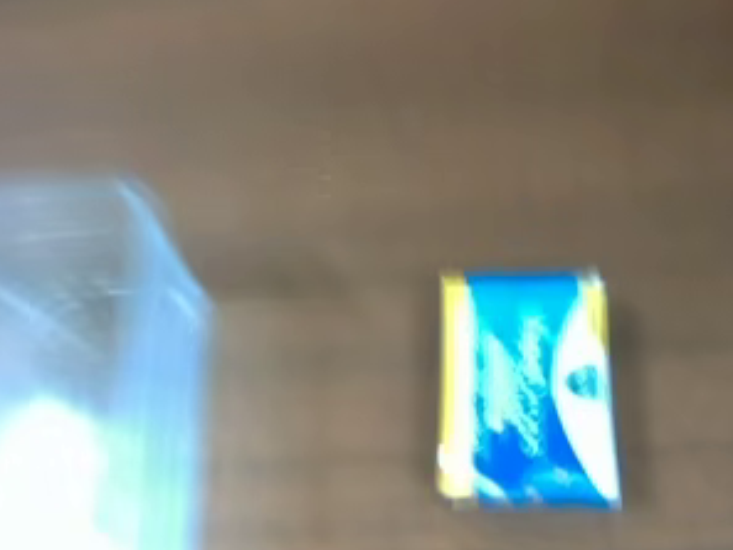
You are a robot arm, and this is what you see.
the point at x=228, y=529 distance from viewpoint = 41.5 cm
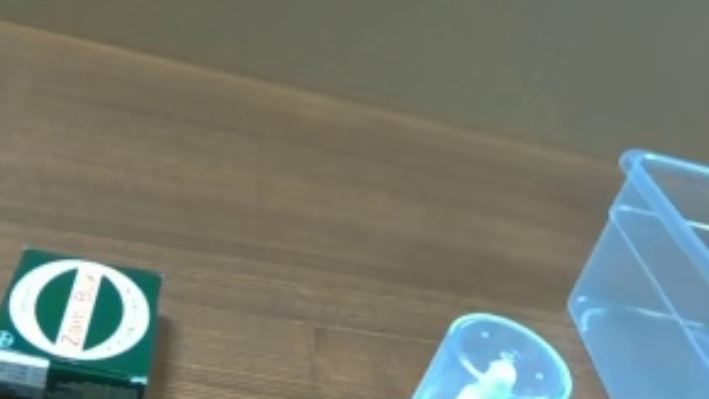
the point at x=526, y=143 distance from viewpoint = 67.6 cm
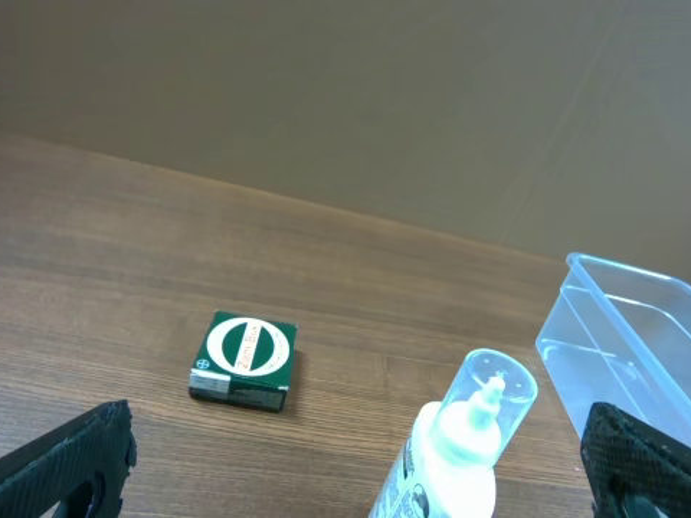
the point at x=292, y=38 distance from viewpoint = 51.8 cm
